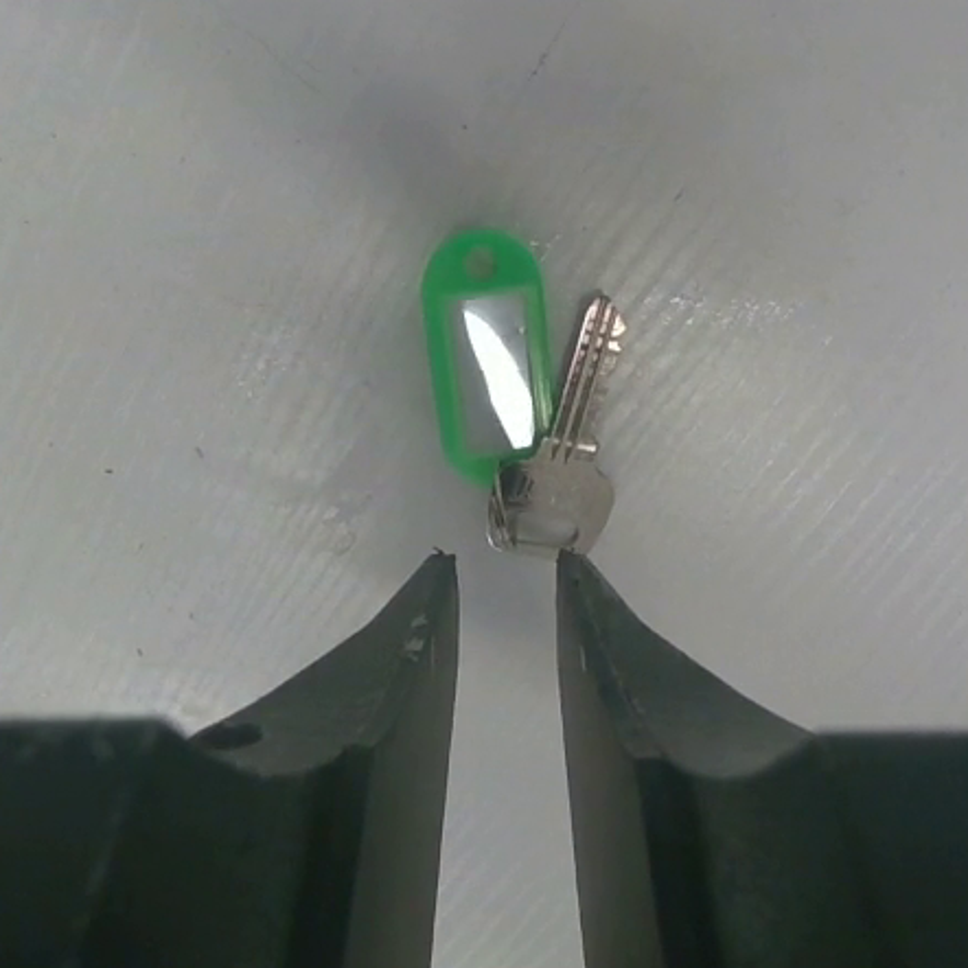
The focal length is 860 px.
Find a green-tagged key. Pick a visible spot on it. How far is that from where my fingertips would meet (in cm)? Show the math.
Where the fingertips would meet: at (504, 569), depth ≈ 14.9 cm
Green-tagged key: at (482, 287), depth ≈ 15.6 cm
Forward = object depth − fingertip depth = 15.6 − 14.9 = 0.7 cm
Right of the fingertips ≈ -0.4 cm
Down from the fingertips ≈ -5.1 cm
Straight-line distance = √(forward² + right² + down²) = √(0.7² + (-0.4)² + (-5.1)²) = 5.2 cm
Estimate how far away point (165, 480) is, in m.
0.165
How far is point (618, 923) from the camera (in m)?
0.064
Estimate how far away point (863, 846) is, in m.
0.031
